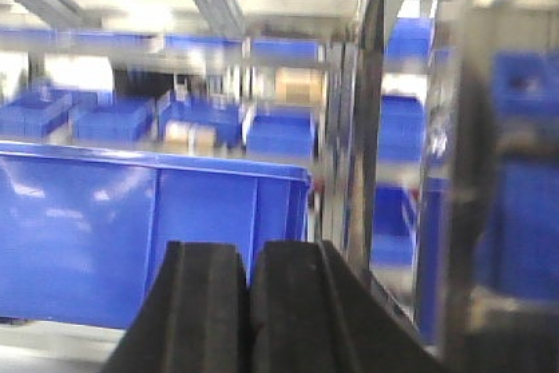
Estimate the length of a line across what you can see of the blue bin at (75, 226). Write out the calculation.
Actual size ≈ 16.8 cm
Endpoints: (68, 321), (82, 149)
Apparent size = √((82 - 68)² + (321 - 149)²) = 173 px
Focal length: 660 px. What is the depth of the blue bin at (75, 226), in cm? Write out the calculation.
Depth = focal length · actual size / apparent size = 660 · 16.8 / 173 = 64.1 cm
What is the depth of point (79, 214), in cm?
65.5
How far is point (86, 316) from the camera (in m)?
0.645
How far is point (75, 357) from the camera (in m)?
0.505
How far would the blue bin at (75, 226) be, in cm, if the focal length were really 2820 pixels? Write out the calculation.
Depth = focal length · actual size / apparent size = 2820 · 16.8 / 173 = 273.8 cm
